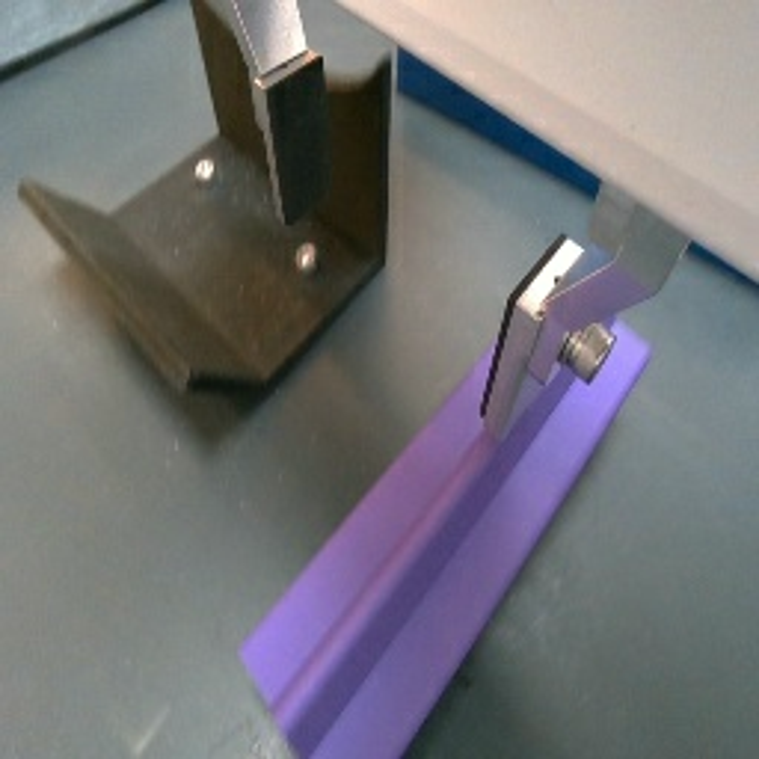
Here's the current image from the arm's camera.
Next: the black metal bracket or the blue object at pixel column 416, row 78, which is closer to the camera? black metal bracket
